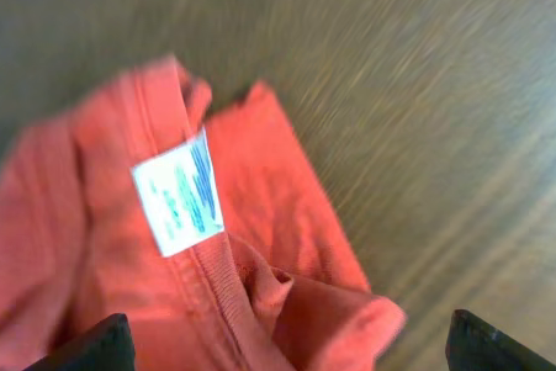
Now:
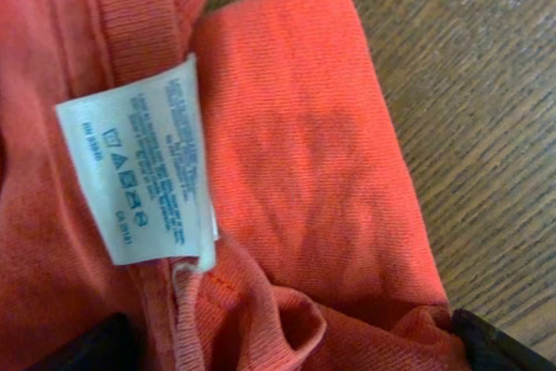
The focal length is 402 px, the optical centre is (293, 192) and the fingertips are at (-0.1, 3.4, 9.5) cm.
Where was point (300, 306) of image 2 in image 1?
[278, 271]
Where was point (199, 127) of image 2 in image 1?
[211, 169]
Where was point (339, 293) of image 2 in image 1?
[298, 267]
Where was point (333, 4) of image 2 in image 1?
[271, 110]
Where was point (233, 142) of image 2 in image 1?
[225, 188]
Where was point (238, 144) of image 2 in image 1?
[228, 189]
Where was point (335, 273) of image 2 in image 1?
[293, 258]
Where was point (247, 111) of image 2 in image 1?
[230, 172]
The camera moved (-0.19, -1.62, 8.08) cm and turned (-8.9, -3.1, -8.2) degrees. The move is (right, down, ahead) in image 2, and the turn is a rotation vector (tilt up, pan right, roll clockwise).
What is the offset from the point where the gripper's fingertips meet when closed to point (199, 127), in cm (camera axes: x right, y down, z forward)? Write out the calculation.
Same point in image 1: (211, 169)
Lens distortion: small
With the camera's turn undone = (211, 169) rotated by (8.9, 3.1, 8.2) degrees = (240, 96)
Disparity in x = 240 - 199 = 41 px
Pixels from centre = 240 - 293 = -53 px
Depth = (focal length * move right - pixels from centre * move ahead) / disparity = (402 * (-0.19) - (-53) * 8.08) / 41 = (-76.38 - (-428.24)) / 41 = 351.86 / 41 = 8.6 cm
Right of the camera = (x - centre x) * depth / focal length = (199 - 293) * 8.6 / 402 = -2.0 cm
Down from the camera = (y - centre y) * depth / focal length = (127 - 192) * 8.6 / 402 = -1.4 cm
From the fingertips = (right, down, depth) - fingertips = (-2.0, -1.4, 8.6) - (-0.1, 3.4, 9.5) = (-1.9, -4.8, -0.9) cm
Between the fingers? no
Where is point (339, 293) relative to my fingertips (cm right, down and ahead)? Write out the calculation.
Same point in image 1: (298, 267)
Lens distortion: small
With the camera's turn undone = (298, 267) rotated by (8.9, 3.1, 8.2) degrees = (313, 205)
Disparity in y = 205 - 293 = -88 px
Pixels from centre = 205 - 192 = 13 px
Depth = (focal length * move down - pixels from centre * move ahead) / disparity = (402 * (-1.62) - 13 * 8.08) / (-88) = (-651.24 - 105.04) / (-88) = -756.28 / (-88) = 8.6 cm
Right of the camera = (x - centre x) * depth / focal length = (339 - 293) * 8.6 / 402 = 1.0 cm
Down from the camera = (y - centre y) * depth / focal length = (293 - 192) * 8.6 / 402 = 2.2 cm
From the fingertips = (right, down, depth) - fingertips = (1.0, 2.2, 8.6) - (-0.1, 3.4, 9.5) = (1.1, -1.2, -0.9) cm
Between the fingers? maybe
